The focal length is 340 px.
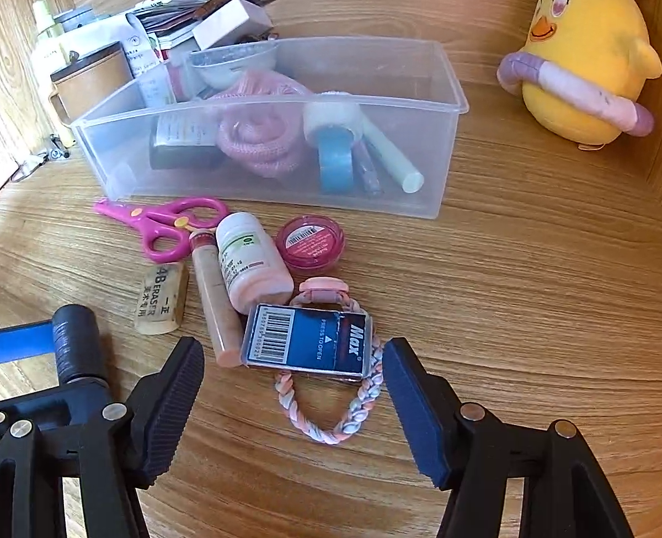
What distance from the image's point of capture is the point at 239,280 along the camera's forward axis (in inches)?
5.56

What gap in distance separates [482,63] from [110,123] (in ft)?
1.31

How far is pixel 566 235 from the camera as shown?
0.596 feet

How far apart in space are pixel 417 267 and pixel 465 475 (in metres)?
0.13

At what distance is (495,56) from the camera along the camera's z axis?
0.32 m

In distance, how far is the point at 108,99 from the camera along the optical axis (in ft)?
0.67

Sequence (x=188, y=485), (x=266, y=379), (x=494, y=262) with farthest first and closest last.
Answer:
(x=494, y=262), (x=266, y=379), (x=188, y=485)

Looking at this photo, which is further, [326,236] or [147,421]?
[326,236]

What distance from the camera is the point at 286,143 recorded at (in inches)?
6.90

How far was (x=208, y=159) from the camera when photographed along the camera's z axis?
0.19 m

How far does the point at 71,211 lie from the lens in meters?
0.24

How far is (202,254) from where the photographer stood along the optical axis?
0.17 m

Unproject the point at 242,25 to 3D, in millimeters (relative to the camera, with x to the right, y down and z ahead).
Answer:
(-90, -271, 299)

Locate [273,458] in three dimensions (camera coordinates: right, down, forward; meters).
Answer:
(-0.020, 0.073, 0.115)

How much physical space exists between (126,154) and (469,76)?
0.39 metres

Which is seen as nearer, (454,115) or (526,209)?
(454,115)

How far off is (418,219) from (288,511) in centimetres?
16.6

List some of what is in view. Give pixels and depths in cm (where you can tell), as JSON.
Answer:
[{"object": "tan tube", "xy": [215, 313], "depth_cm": 14.4}, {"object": "pink round tin", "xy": [311, 244], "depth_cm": 17.5}, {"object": "blue staple box", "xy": [309, 344], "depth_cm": 13.4}, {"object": "clear plastic bin", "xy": [441, 153]}, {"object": "white pill bottle", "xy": [251, 261], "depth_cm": 14.6}, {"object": "eraser", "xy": [160, 299], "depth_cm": 15.5}]
